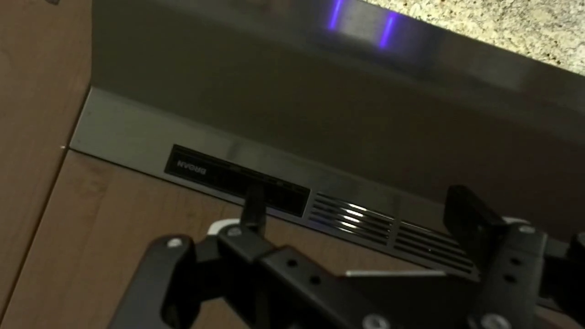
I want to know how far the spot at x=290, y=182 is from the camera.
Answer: 0.341 m
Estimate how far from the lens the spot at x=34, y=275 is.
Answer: 0.319 m
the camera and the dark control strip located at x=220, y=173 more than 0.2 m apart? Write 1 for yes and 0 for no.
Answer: 1
